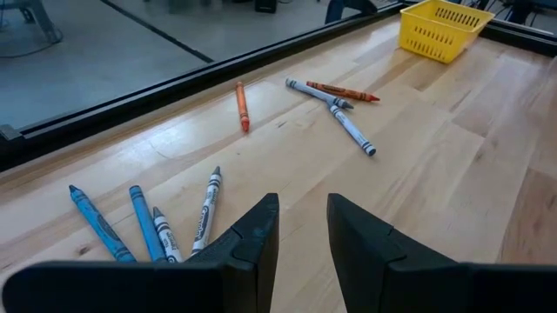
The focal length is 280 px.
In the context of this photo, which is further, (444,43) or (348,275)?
(444,43)

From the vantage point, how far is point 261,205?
0.296ft

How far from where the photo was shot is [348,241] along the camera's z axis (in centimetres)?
8.1

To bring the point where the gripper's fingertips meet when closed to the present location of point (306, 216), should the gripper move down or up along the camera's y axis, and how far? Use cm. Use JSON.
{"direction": "down", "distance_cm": 2.5}

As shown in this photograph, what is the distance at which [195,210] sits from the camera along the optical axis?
0.210 meters

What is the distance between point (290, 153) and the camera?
10.46 inches

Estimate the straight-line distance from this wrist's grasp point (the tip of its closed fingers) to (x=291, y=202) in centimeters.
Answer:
11.5

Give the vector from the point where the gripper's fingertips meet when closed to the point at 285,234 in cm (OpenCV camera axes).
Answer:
(-0.7, 3.5, 9.3)

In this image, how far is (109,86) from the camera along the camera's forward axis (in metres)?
1.882

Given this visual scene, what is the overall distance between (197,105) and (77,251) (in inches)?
7.11

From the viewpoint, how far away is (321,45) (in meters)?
0.464

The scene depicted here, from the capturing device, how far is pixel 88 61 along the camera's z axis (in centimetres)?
210.9

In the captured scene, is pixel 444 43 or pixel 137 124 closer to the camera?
pixel 137 124

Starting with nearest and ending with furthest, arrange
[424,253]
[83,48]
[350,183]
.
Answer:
[424,253]
[350,183]
[83,48]

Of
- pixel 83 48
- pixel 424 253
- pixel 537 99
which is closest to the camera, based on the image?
pixel 424 253

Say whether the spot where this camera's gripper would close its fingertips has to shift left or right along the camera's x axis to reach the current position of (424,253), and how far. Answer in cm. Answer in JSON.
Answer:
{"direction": "right", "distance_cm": 2.2}

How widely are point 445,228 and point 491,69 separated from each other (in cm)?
37.0

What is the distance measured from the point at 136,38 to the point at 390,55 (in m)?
2.624

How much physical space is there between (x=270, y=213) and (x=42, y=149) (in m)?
0.253

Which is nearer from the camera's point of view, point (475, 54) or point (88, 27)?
point (475, 54)

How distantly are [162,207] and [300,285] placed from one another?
4.53 inches

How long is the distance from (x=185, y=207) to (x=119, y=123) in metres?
0.130

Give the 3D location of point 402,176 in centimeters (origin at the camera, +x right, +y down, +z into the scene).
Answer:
(11.1, 1.6, 25.5)

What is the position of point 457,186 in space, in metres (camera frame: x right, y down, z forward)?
(0.159, 0.025, 0.251)

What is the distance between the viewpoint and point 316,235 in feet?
0.668

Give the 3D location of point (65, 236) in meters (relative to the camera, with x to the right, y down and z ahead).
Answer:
(-0.143, 0.052, 0.186)

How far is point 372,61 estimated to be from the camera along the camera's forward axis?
434 mm
